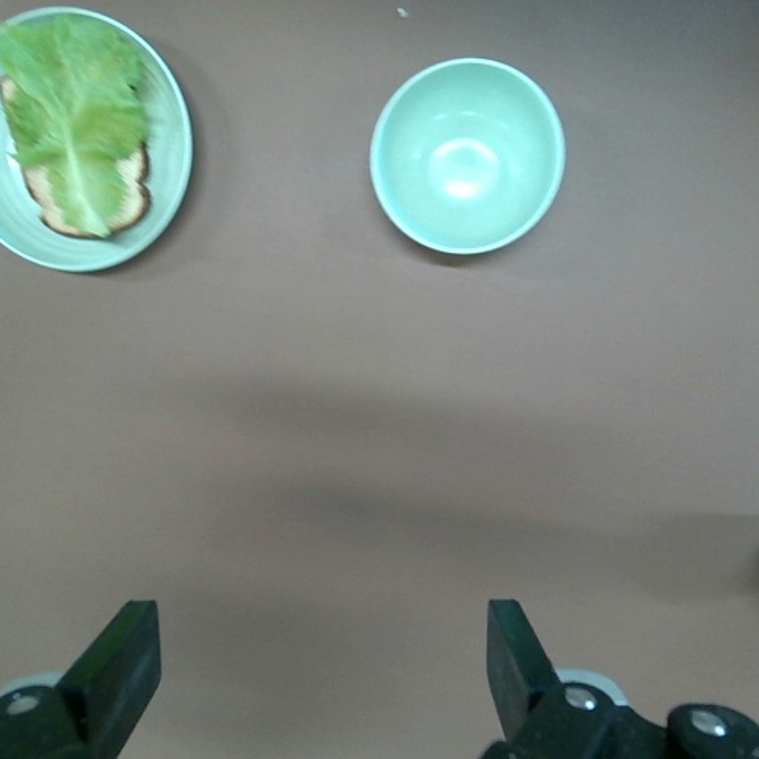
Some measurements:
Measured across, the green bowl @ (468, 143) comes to 13.5 centimeters.
